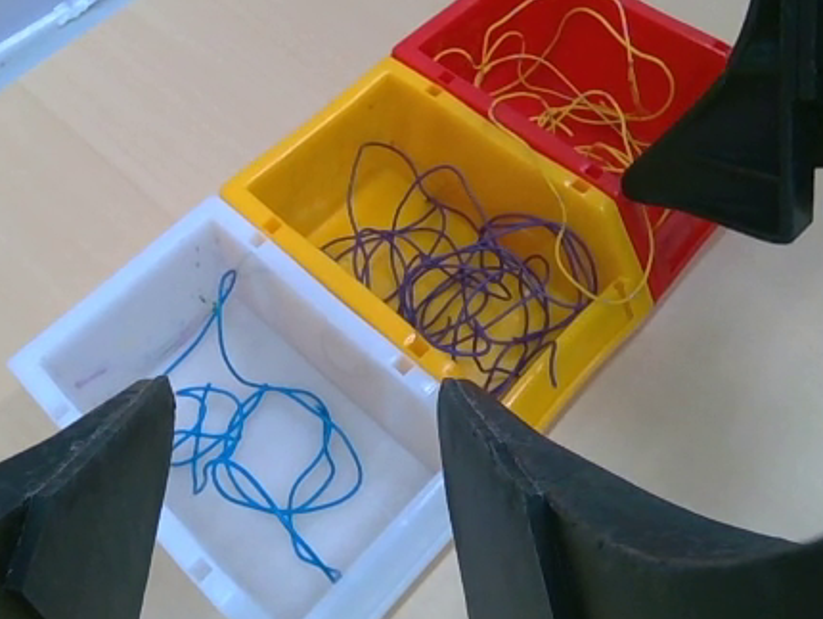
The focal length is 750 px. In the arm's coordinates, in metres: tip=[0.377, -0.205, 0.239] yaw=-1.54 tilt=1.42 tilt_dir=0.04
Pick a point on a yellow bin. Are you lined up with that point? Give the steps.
Yellow bin: pixel (291, 192)
Where the gripper would land, going straight down: (347, 570)
Gap right in the picture ≈ -0.025 m
Gap up in the picture ≈ 0.179 m
Picture right, in the arm's axes = (cos(yaw), sin(yaw)) = (cos(-1.54), sin(-1.54)) = (0.031, -1.000)
Picture up, in the arm's axes = (-sin(yaw), cos(yaw)) = (1.000, 0.031)
Move = gap right · picture right + gap up · picture up = -0.025 · (0.031, -1.000) + 0.179 · (1.000, 0.031) = (0.178, 0.031) m
Target = tip + move = (0.377, -0.205) + (0.178, 0.031) = (0.555, -0.174) m
Length of the move = √(0.178² + 0.031²) = 0.181 m
Lined up (within 0.02 m)? 0.181 ≥ 0.02, so no
